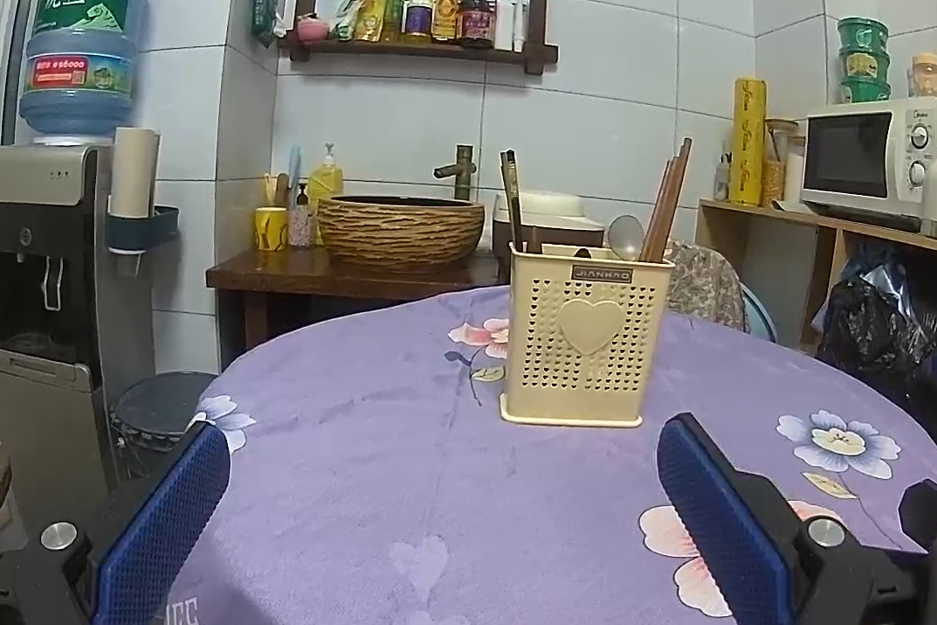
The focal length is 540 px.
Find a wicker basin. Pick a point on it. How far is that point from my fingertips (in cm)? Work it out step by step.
Where the fingertips would meet: pixel (442, 409), depth ≈ 13.1 cm
Wicker basin: pixel (396, 232), depth ≈ 106.7 cm
Forward = object depth − fingertip depth = 106.7 − 13.1 = 93.6 cm
Right of the fingertips ≈ -9.4 cm
Down from the fingertips ≈ -10.7 cm
Straight-line distance = √(forward² + right² + down²) = √(93.6² + (-9.4)² + (-10.7)²) = 94.7 cm
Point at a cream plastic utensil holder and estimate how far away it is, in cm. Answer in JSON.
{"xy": [584, 319], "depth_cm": 44.0}
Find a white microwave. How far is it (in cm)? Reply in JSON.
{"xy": [871, 154], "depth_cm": 85.8}
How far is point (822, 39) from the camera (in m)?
1.09
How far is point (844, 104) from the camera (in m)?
1.00
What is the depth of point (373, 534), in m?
0.30
